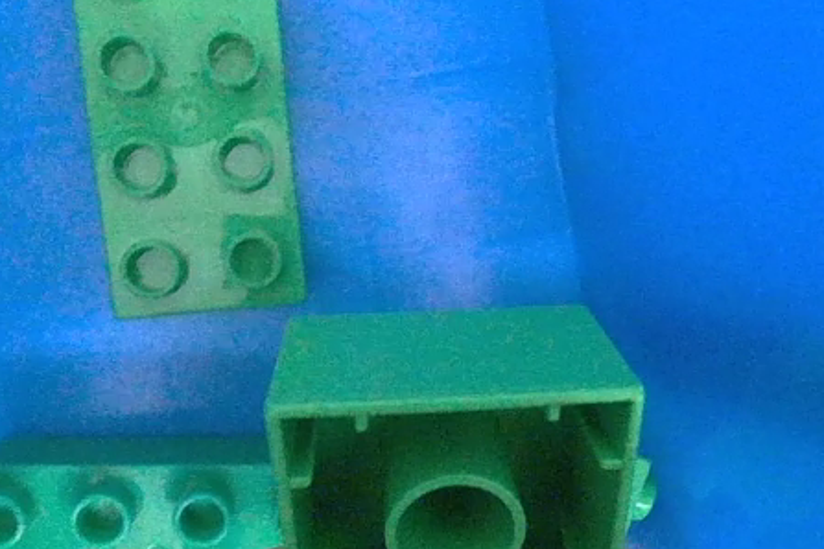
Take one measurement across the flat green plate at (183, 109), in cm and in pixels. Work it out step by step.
True size ≈ 3.2 cm
Opposite edges: (88, 121), (286, 99)
Size in pixels = √((286 - 88)² + (121 - 99)²) = 199 px
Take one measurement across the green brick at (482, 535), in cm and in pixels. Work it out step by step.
True size ≈ 3.1 cm
Opposite edges: (284, 535), (625, 535)
Size in pixels = 625 - 284 = 341 px
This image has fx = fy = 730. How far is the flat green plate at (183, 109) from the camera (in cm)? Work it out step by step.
Depth = focal length · true size / size in pixels = 730 · 3.2 / 199 = 11.7 cm
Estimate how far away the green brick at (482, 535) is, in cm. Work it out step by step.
Depth = focal length · true size / size in pixels = 730 · 3.1 / 341 = 6.6 cm
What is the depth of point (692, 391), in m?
0.12
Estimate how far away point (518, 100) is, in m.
0.14
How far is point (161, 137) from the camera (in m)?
0.12
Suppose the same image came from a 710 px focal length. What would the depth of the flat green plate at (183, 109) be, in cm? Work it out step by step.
Depth = focal length · true size / size in pixels = 710 · 3.2 / 199 = 11.4 cm
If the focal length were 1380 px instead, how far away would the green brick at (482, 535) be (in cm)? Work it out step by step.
Depth = focal length · true size / size in pixels = 1380 · 3.1 / 341 = 12.5 cm
